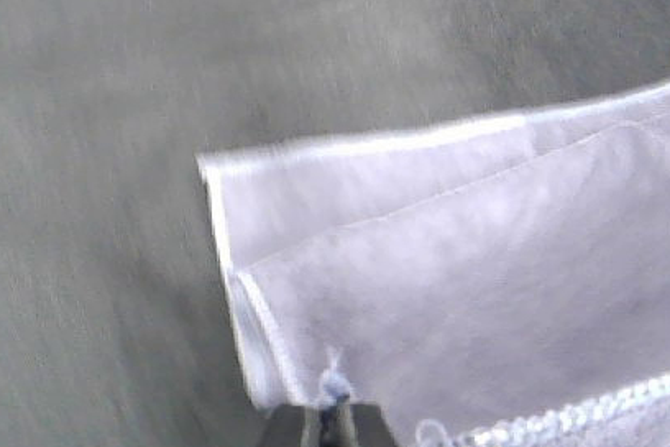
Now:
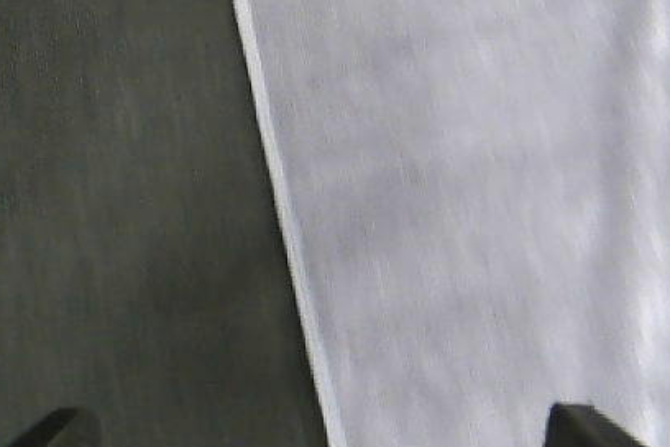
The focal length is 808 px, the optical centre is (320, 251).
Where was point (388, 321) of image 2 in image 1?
out of view
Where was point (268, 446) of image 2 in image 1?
out of view
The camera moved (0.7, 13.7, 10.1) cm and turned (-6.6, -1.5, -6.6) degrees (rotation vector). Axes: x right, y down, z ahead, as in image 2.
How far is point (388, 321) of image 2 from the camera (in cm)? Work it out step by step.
Same point in image 1: out of view, so can't triangulate
Depth by eye ~ 27.5 cm
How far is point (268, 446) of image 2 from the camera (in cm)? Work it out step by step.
Same point in image 1: out of view, so can't triangulate
Depth by eye ~ 26.6 cm
